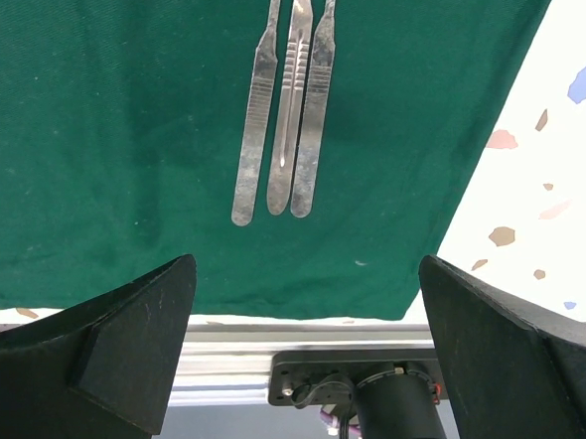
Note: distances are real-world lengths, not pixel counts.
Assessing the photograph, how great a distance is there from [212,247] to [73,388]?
0.495ft

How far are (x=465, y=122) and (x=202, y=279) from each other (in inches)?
6.72

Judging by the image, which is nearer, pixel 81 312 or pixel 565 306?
pixel 81 312

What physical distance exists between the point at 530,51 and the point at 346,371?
25.5cm

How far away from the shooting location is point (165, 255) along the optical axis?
0.741 ft

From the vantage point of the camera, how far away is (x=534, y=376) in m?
0.07

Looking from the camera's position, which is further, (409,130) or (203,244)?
(203,244)

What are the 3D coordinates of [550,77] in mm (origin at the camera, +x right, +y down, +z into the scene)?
(122, -67, 178)

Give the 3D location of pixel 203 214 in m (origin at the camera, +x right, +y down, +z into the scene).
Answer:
(-0.048, -0.003, 0.210)

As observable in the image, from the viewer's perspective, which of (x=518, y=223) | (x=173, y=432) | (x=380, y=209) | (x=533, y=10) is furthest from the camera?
(x=173, y=432)

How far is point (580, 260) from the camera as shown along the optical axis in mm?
264

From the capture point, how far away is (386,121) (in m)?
0.18

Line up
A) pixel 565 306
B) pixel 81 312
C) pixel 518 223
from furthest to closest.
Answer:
pixel 565 306 > pixel 518 223 > pixel 81 312

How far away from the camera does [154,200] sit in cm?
20.2

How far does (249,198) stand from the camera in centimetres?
20.6

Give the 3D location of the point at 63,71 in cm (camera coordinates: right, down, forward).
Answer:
(-9.2, -6.0, 15.9)

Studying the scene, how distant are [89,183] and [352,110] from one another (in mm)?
131

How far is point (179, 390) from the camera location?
1.064ft

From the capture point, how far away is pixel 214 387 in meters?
0.33

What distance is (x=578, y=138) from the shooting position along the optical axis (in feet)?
0.66

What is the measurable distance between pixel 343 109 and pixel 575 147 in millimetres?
134

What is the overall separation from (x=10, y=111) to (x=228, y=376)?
9.44 inches
